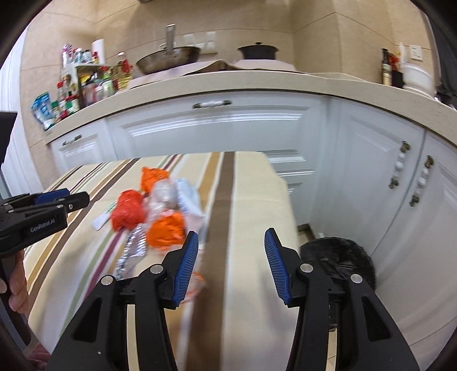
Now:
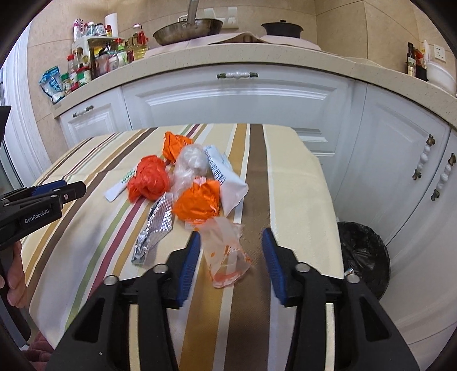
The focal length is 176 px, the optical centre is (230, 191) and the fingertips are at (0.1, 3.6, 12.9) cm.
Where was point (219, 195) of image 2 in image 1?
[183, 225]
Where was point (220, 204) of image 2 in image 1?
[185, 233]
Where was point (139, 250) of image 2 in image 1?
[119, 271]
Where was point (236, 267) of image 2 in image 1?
[195, 286]
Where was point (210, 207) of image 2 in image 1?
[174, 236]
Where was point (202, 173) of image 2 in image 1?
[171, 206]
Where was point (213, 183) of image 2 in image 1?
[177, 215]
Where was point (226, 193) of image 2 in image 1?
[189, 223]
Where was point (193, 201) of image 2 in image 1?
[159, 232]
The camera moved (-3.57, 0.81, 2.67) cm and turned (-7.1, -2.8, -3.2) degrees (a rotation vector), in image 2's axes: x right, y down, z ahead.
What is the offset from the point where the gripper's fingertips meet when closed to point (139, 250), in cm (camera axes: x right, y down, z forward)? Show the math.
In image 1: (119, 271)
Lens distortion: too large to triangulate
Depth by eye: about 14.2 cm
Right of the camera: about -8.6 cm
Down from the camera: about 5.5 cm
Offset = (right, down, depth) - fingertips = (-8.6, 5.5, 14.2) - (0.1, 3.6, 12.9) = (-8.7, 1.9, 1.3) cm
Between the fingers? no
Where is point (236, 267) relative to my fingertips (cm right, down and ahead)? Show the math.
In image 1: (195, 286)
Lens distortion: too large to triangulate
Depth by eye: about 11.8 cm
Right of the camera: about 0.4 cm
Down from the camera: about 5.4 cm
Offset = (right, down, depth) - fingertips = (0.4, 5.4, 11.8) - (0.1, 3.6, 12.9) = (0.3, 1.8, -1.1) cm
Between the fingers? maybe
